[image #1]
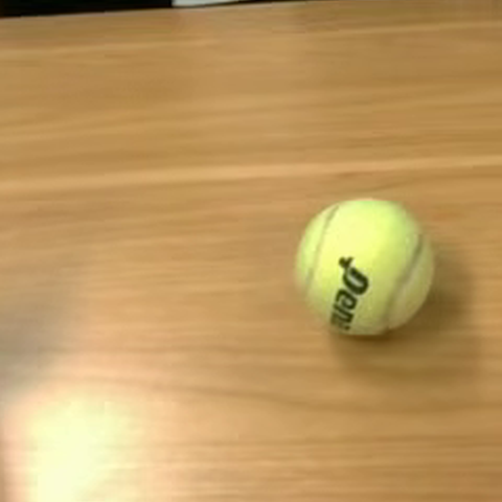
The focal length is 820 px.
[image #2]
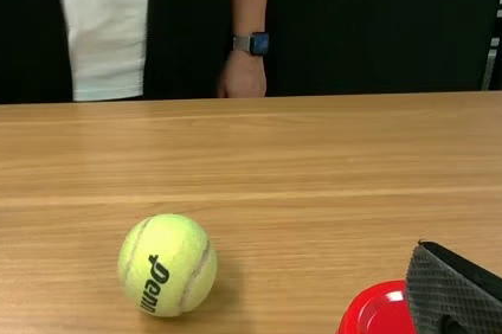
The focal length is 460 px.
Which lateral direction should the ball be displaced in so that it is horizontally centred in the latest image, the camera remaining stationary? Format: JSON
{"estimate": "right"}
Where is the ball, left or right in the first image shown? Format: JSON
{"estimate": "right"}
